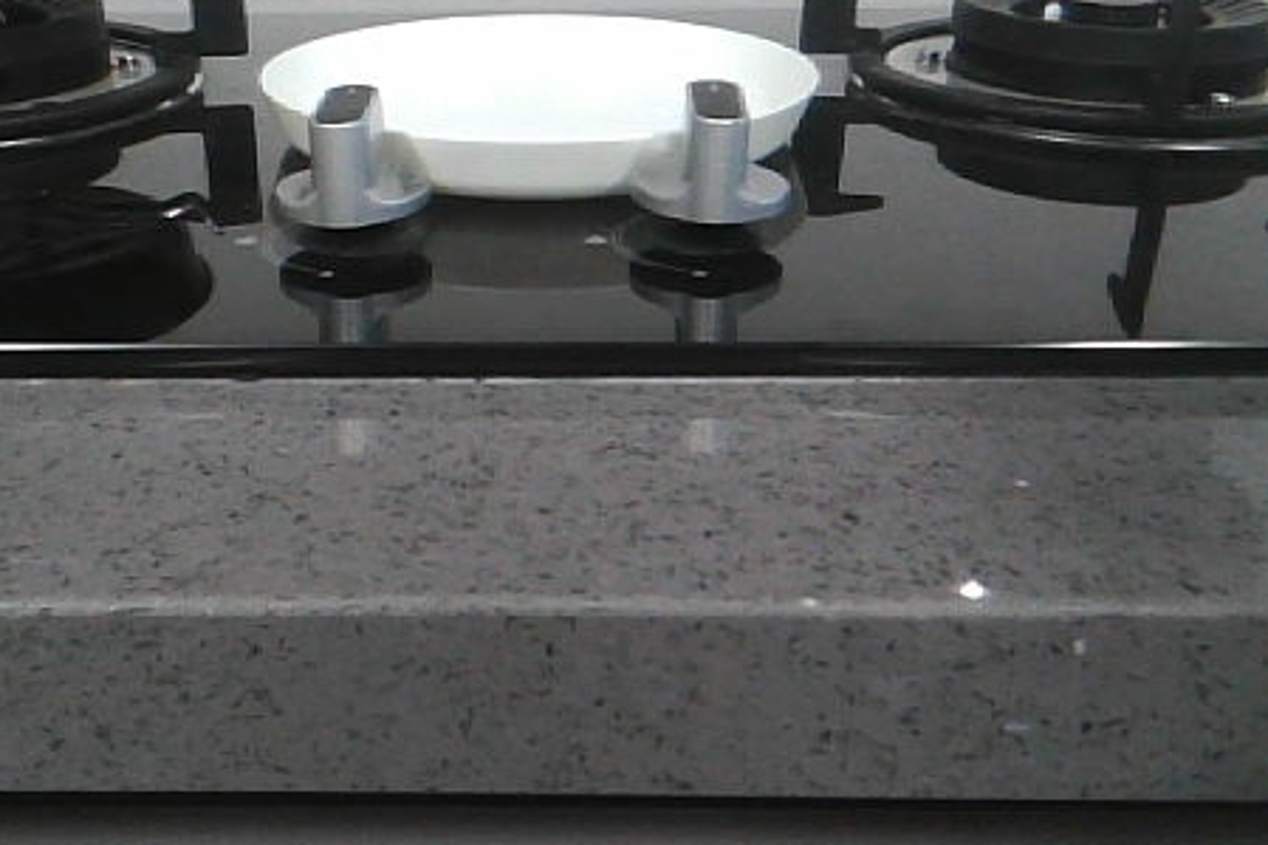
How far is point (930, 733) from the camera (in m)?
0.241
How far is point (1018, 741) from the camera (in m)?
0.242
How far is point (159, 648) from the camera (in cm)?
23.7
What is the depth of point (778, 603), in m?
0.233
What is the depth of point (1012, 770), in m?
0.243
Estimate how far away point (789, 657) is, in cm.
23.6
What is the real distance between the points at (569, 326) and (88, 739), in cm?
63.9
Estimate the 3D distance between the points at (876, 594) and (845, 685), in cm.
1.7
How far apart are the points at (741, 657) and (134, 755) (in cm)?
10.8
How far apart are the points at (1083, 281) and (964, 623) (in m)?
0.678
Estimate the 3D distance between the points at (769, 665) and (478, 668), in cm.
5.0
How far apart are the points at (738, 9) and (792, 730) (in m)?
0.610
